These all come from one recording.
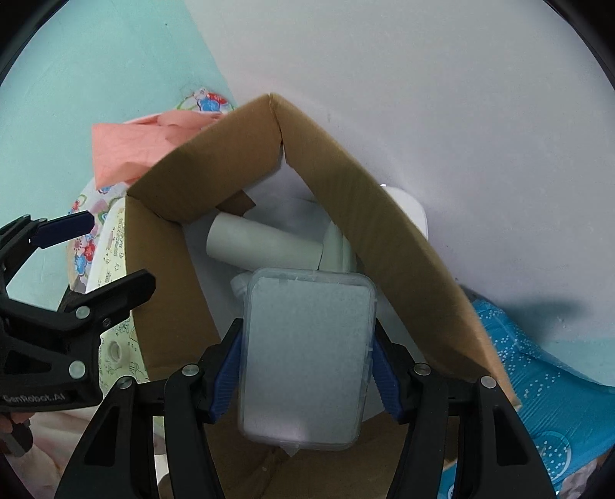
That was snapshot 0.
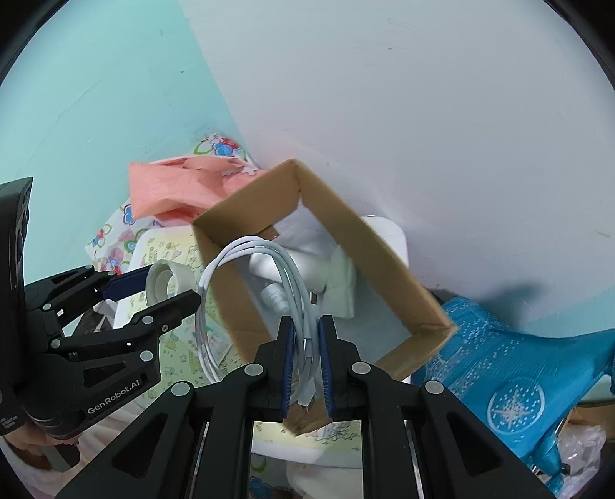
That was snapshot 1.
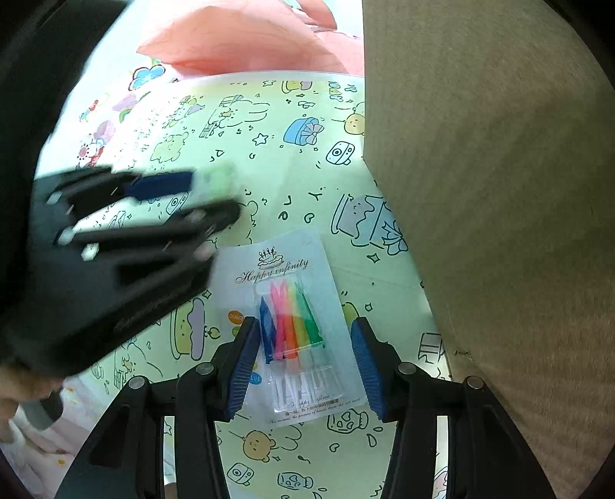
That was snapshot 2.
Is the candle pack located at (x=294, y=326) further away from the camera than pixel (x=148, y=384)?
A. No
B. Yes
B.
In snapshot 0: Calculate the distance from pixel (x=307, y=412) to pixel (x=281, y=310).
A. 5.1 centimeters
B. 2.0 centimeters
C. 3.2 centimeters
A.
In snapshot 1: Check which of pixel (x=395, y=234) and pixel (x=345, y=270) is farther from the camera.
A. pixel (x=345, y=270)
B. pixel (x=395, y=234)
B.
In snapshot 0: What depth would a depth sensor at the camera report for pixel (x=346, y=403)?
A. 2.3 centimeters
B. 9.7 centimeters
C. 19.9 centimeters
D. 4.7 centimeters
B.
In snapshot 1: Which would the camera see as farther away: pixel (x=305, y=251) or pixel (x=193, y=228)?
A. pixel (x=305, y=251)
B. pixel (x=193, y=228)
A.
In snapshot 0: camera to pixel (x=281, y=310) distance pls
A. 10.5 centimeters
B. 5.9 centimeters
A.
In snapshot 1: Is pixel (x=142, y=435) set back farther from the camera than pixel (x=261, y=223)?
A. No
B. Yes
A.
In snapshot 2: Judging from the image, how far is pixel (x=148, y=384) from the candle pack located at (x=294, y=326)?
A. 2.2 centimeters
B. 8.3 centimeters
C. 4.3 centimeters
B.
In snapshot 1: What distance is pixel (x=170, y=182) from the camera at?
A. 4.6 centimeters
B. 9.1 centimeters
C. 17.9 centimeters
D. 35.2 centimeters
D.
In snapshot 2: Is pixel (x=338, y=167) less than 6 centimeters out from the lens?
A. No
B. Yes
A.
